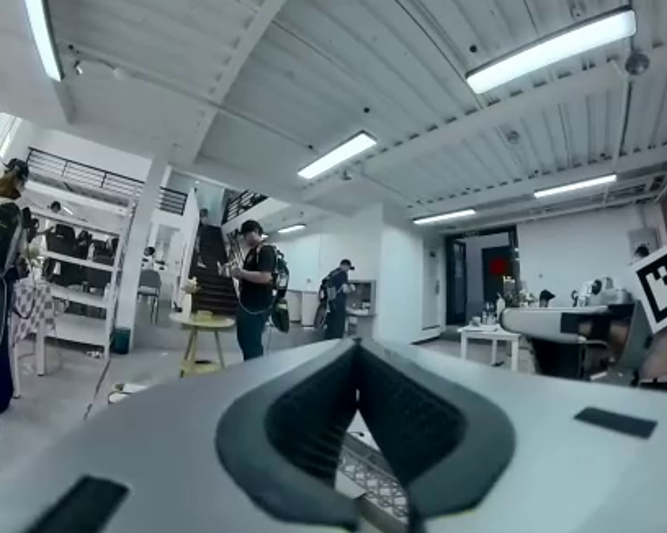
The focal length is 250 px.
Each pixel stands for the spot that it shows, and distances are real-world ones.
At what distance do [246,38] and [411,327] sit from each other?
501.0 centimetres

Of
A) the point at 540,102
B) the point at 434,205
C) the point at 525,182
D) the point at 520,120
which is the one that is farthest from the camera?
the point at 434,205

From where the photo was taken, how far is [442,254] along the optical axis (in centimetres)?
531.2

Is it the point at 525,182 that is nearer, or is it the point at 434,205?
the point at 525,182

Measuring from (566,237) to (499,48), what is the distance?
14.298 ft

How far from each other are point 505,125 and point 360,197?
2751 millimetres

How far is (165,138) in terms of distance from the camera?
2.785 meters

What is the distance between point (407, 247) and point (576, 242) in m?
3.452

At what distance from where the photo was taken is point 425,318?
5.074 meters

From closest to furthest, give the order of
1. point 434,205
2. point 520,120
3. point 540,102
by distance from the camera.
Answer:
point 540,102
point 520,120
point 434,205

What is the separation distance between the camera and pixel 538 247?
4.104 metres

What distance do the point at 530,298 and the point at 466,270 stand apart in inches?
75.70

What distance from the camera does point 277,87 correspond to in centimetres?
191.7

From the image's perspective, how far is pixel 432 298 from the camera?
17.134ft

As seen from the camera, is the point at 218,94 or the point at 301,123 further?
the point at 301,123

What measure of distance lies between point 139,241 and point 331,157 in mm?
2704

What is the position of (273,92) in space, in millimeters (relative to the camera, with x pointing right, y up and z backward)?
(-612, 1647, -1978)

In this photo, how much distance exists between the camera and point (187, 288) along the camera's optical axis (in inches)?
81.20

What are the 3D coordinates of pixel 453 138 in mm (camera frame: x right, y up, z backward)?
(1271, 1328, -2177)

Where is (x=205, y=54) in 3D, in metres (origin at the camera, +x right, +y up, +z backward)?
(-1.151, 1.728, -1.501)

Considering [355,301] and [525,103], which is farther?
[355,301]

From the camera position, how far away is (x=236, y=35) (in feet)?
4.349

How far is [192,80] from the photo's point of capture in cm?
179.5
